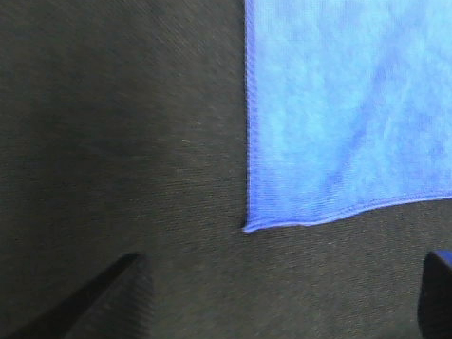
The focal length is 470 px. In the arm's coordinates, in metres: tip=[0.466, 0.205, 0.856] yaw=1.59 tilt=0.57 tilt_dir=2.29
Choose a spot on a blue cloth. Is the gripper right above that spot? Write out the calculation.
Blue cloth: pixel (409, 79)
Where the gripper would land: (175, 226)
Offset right in the picture ≈ 0.149 m
Offset up in the picture ≈ 0.084 m
Picture right, in the arm's axes = (cos(yaw), sin(yaw)) = (cos(1.59), sin(1.59)) = (-0.019, 1.000)
Picture up, in the arm's axes = (-sin(yaw), cos(yaw)) = (-1.000, -0.019)
Move = offset right × picture right + offset up × picture up = 0.149 × (-0.019, 1.000) + 0.084 × (-1.000, -0.019) = (-0.087, 0.147) m
New position = tip + move = (0.466, 0.205) + (-0.087, 0.147) = (0.379, 0.352) m
Distance to move = √((-0.087)² + 0.147²) = 0.171 m
Lined up (within 0.02 m)? 0.171 ≥ 0.02, so no
